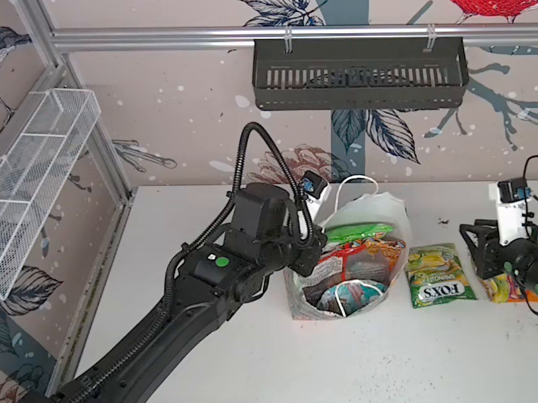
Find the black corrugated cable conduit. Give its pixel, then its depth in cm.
(229, 201), 60.0 cm
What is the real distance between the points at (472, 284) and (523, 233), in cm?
39.2
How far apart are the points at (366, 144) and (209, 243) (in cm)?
66.7
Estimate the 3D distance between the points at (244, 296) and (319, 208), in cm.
19.2
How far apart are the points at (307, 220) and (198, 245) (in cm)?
14.9
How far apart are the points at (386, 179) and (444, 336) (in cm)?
45.5
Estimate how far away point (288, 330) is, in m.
0.990
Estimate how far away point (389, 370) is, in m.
0.928
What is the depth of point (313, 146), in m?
1.193
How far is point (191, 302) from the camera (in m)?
0.518
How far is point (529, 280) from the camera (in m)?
0.644
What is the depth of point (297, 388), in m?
0.903
